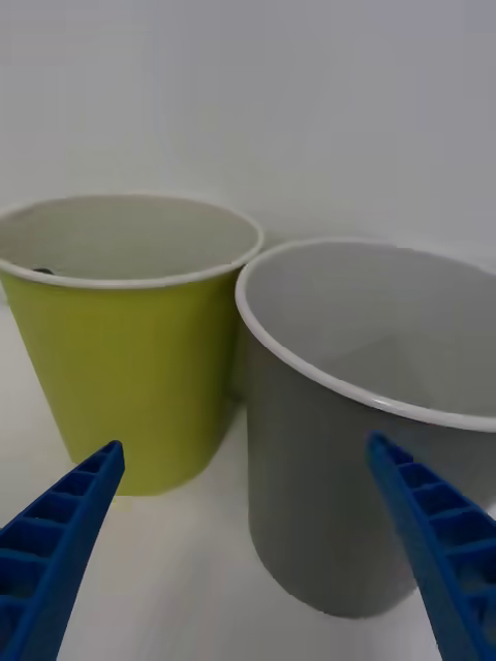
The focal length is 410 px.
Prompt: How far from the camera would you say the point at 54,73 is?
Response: 15.2 inches

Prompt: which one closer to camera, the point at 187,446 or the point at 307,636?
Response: the point at 307,636

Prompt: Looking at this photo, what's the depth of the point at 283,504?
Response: 10.2 inches

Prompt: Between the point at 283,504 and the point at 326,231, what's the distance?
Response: 8.8 inches

